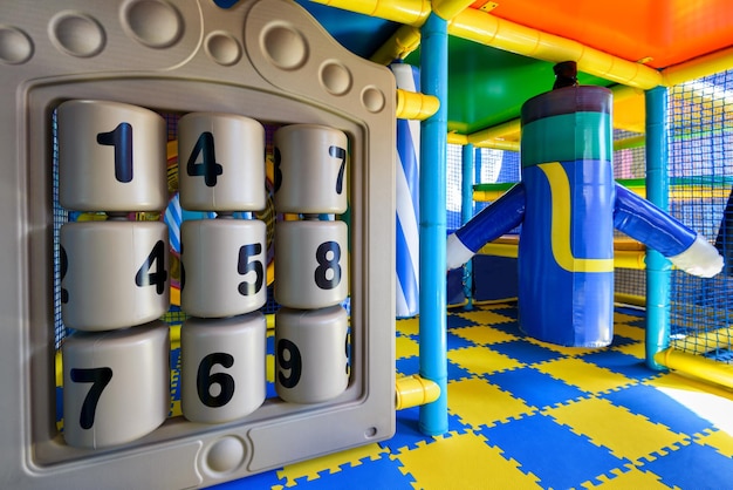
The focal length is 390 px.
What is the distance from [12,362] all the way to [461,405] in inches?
45.1

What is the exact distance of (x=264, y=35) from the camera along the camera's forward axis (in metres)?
0.78

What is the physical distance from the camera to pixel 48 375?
681 mm

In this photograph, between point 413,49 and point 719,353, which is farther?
point 719,353

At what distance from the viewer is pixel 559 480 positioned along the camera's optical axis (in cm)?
90

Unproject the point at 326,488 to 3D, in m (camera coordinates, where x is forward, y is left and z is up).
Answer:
(0.87, 0.09, -0.54)

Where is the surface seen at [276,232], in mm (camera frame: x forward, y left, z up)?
(835, 194, 27)

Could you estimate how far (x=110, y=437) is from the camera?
26.2 inches

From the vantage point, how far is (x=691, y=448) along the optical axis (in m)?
1.04

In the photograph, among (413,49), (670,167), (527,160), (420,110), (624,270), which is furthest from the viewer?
(624,270)

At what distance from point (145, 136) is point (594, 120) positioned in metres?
1.14

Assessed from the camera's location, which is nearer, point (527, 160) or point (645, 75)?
point (527, 160)

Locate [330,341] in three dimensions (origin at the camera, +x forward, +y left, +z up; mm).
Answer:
(836, 77, -209)

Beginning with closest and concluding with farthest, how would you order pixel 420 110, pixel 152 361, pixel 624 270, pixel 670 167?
pixel 152 361, pixel 420 110, pixel 670 167, pixel 624 270

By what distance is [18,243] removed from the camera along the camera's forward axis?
64 centimetres

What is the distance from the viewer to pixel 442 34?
1.03 m

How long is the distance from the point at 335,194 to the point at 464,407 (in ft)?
2.80

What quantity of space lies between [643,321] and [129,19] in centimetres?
294

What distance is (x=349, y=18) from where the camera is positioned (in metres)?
1.32

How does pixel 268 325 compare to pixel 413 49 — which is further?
pixel 268 325

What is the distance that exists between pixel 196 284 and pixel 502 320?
2.13 m

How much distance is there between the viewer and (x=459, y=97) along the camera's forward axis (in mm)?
2088

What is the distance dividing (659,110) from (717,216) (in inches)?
65.8
